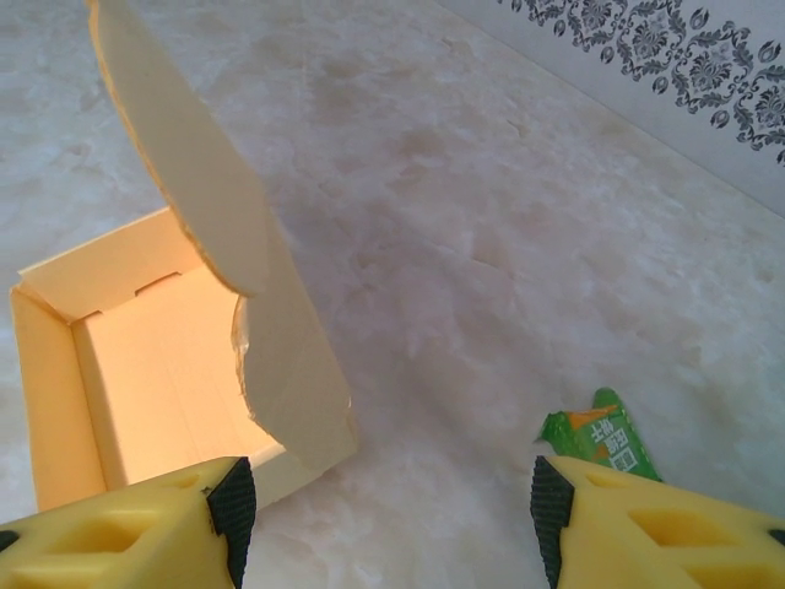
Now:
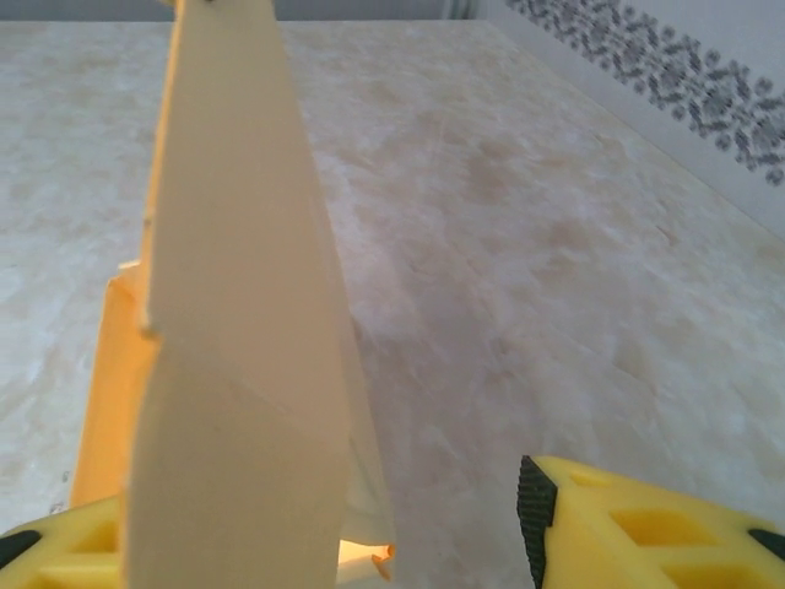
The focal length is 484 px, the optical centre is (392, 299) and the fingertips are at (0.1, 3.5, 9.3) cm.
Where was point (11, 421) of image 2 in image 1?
out of view
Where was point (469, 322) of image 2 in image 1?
[325, 244]
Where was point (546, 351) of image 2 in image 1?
[405, 259]
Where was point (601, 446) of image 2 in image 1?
[464, 334]
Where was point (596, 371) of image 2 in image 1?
[455, 268]
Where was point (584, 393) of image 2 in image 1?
[445, 290]
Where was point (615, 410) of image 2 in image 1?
[475, 300]
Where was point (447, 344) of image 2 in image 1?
[304, 270]
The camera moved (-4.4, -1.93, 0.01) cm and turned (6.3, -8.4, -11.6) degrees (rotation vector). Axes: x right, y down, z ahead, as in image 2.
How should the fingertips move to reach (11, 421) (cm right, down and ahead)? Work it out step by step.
Match in image 1: out of view, so can't triangulate
Estimated depth ≈ 23.6 cm
Right of the camera ≈ -18.9 cm
Down from the camera ≈ 6.0 cm
From the fingertips = (right, down, depth) − fingertips = (-18.9, 6.0, 23.6) − (0.1, 3.5, 9.3) = (-19.0, 2.5, 14.3) cm
Between the fingers? no
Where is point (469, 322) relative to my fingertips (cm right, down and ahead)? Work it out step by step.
Match in image 1: (325, 244)
Lens distortion: small
With the camera's turn undone = (325, 244) rotated by (-6.3, 8.4, 11.6) degrees = (403, 292)
Parallax in x = 403 − 469 = -66 px
Pixels from centre = 403 − 392 = 11 px
Depth = (focal length × move right − pixels from centre × move ahead) ÷ parallax = (484 × (-4.4) − 11 × 0.01) ÷ (-66) = (-2129.6 − 0.11) ÷ (-66) = -2129.71 ÷ (-66) = 32.3 cm
Right of the camera = (x − centre x) × depth ÷ focal length = (469 − 392) × 32.3 ÷ 484 = 5.1 cm
Down from the camera = (y − centre y) × depth ÷ focal length = (322 − 299) × 32.3 ÷ 484 = 1.5 cm
From the fingertips = (right, down, depth) − fingertips = (5.1, 1.5, 32.3) − (0.1, 3.5, 9.3) = (5.0, -2.0, 23.0) cm
Between the fingers? no
